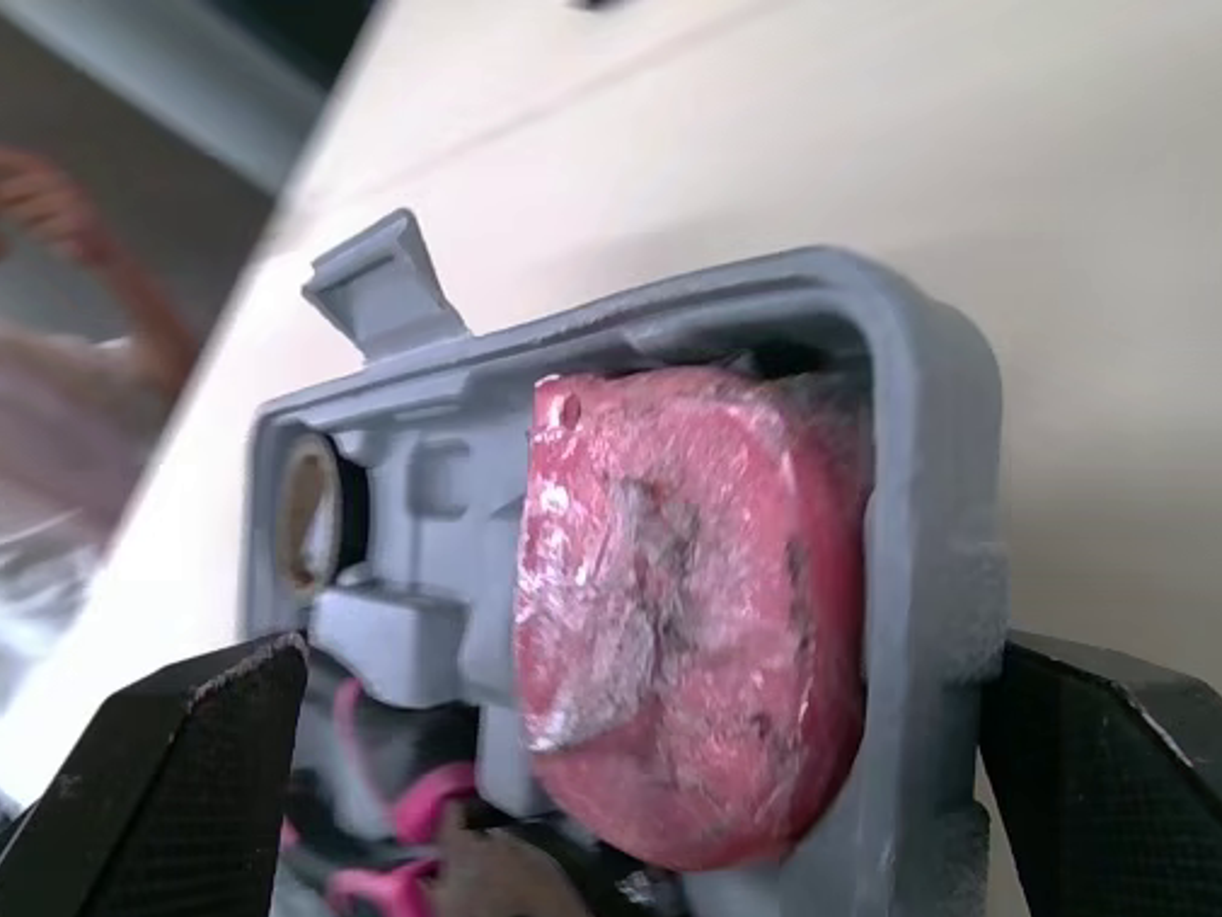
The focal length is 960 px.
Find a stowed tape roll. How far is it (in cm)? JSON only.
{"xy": [323, 494], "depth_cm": 20.7}
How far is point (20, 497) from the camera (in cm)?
81.6
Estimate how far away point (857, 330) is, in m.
0.085
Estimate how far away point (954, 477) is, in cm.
8.1
